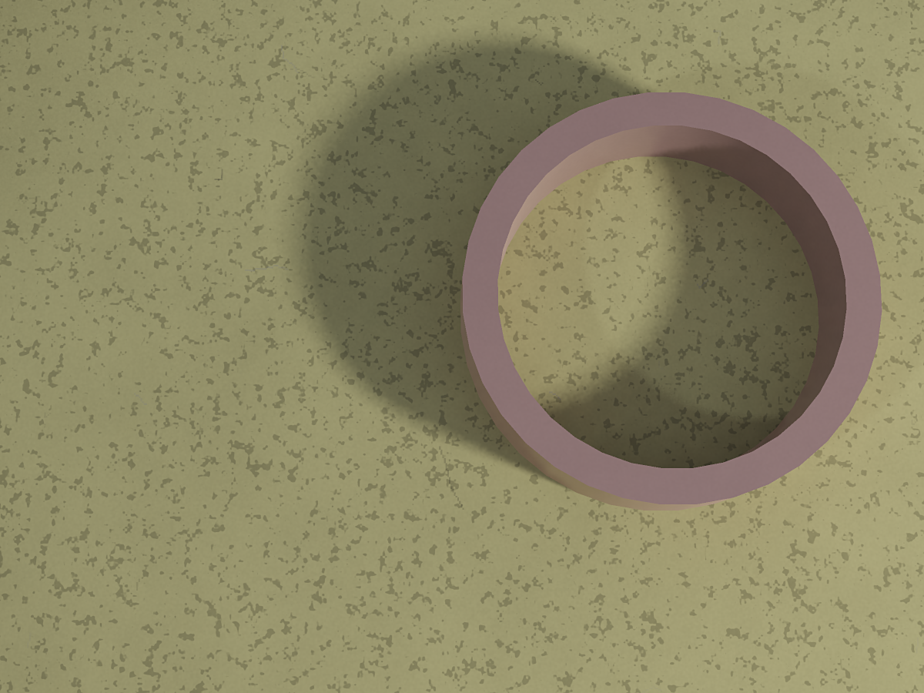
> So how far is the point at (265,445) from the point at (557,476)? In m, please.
0.067 metres
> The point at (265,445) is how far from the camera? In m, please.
0.345 metres
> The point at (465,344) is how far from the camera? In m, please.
0.339 metres
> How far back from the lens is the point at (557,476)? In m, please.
0.334 metres
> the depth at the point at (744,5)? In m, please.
0.364 metres
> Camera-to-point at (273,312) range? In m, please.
0.350 metres
